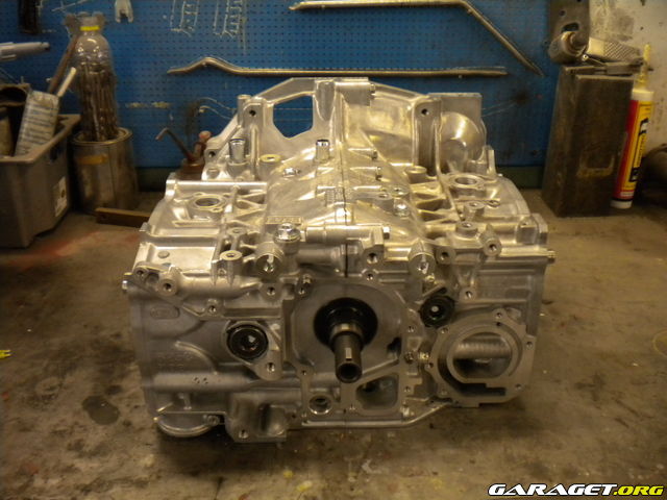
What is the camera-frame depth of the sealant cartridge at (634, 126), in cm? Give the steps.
Edge pixels: (650, 47), (620, 209)
True span across the line of sight ~ 31.2 cm
Apparent span = sqrt((650 - 620)**2 + (209 - 47)**2) = 165 px
Focal length ~ 670 px
Distance = focal length * true span / apparent span = 670 * 31.2 / 165 = 126.7 cm
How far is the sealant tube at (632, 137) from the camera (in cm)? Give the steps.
Edge pixels: (650, 47), (621, 209)
True span across the line of sight ~ 31.2 cm
Apparent span = sqrt((650 - 621)**2 + (209 - 47)**2) = 165 px
Distance = focal length * true span / apparent span = 670 * 31.2 / 165 = 126.7 cm
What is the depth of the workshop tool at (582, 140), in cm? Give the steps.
Edge pixels: (598, 67), (574, 216)
True span across the line of sight ~ 28.6 cm
Apparent span = sqrt((598 - 574)**2 + (216 - 67)**2) = 151 px
Distance = focal length * true span / apparent span = 670 * 28.6 / 151 = 126.9 cm
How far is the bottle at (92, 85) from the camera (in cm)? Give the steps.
Edge pixels: (84, 14), (104, 141)
True span across the line of sight ~ 23.4 cm
Apparent span = sqrt((104 - 84)**2 + (141 - 14)**2) = 129 px
Distance = focal length * true span / apparent span = 670 * 23.4 / 129 = 121.5 cm
